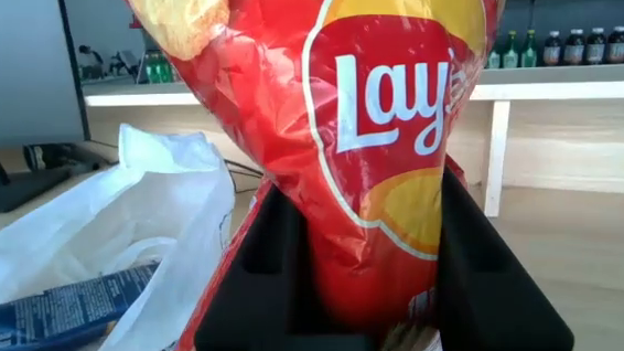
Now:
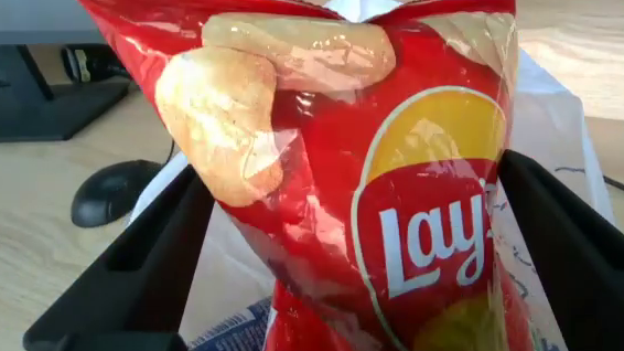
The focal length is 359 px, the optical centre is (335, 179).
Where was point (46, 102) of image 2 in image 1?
[2, 186]
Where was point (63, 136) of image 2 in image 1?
[4, 209]
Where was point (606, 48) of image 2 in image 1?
hidden
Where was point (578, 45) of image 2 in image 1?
hidden
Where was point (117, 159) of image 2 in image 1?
hidden
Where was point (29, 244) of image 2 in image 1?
out of view
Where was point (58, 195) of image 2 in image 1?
out of view
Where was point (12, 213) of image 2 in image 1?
out of view
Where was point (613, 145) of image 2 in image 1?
hidden
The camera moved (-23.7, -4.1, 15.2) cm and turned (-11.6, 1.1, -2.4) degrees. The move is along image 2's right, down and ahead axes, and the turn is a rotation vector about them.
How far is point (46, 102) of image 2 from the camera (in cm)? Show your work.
In image 1: (2, 186)
Lens distortion: small
With the camera's turn undone = (2, 186) rotated by (11.6, -1.1, 2.4) degrees = (-17, 97)
Shift in x = -17 - 46 = -63 px
Pixels from centre = -17 - 335 = -352 px
Depth = (focal length · move right - pixels from centre · move ahead) / shift = (359 · (-23.7) - (-352) · 15.2) / (-63) = (-8508.3 - (-5350.4)) / (-63) = -3157.9 / (-63) = 50.1 cm
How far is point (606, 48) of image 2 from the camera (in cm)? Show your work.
In image 1: hidden, so can't triangulate
Depth by eye ≈ 37.3 cm
